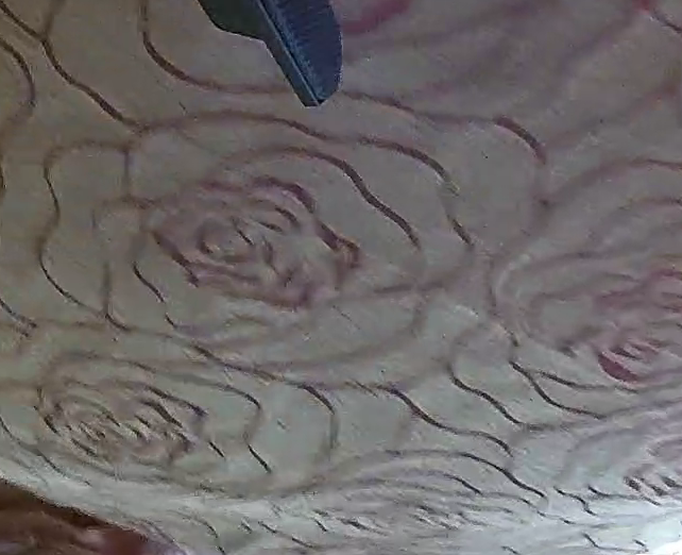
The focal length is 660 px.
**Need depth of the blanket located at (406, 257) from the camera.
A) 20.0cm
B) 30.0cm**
A

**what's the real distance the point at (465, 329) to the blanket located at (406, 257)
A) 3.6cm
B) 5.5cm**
A

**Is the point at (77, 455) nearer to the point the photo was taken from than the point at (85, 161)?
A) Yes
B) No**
B

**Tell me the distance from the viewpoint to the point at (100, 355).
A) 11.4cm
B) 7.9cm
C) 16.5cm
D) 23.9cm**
D

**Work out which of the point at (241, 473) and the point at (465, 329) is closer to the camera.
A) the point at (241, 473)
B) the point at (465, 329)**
B

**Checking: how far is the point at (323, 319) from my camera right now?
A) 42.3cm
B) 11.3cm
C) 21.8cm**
C

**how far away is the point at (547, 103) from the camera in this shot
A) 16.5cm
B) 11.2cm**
A

